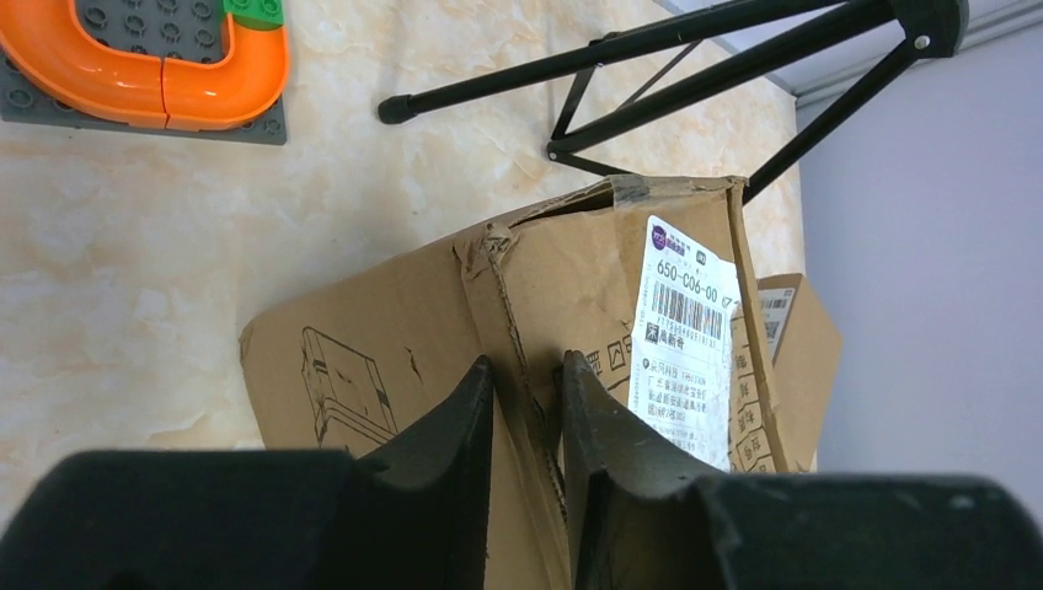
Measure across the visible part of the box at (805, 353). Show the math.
Physical size ≈ 17.4 cm
Opposite edges: (794, 274), (817, 437)
Size in the image = √((817 - 794)² + (437 - 274)²) = 165 px
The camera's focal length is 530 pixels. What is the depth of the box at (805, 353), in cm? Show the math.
Depth = focal length × physical size / size in the image = 530 × 17.4 / 165 = 55.9 cm
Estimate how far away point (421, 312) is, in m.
0.162
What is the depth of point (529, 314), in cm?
14.1
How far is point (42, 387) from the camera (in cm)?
25.3
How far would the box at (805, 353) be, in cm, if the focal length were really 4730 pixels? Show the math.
Depth = focal length × physical size / size in the image = 4730 × 17.4 / 165 = 498.8 cm
